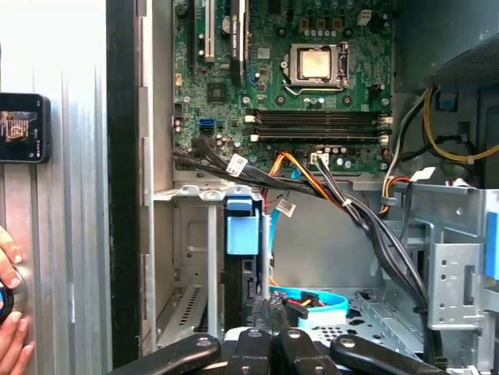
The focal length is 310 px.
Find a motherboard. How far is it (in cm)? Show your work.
Pixel: (276, 76)
Endpoints: (175, 85), (391, 86)
Apparent size = √((391 − 175)² + (86 − 85)²) = 216 px
True size ≈ 24.2 cm
Distance from the camera = focal length × true size / apparent size = 310 × 24.2 / 216 = 34.7 cm
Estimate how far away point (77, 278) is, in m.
0.37
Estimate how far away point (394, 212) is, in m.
0.34
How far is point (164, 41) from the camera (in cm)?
31.1
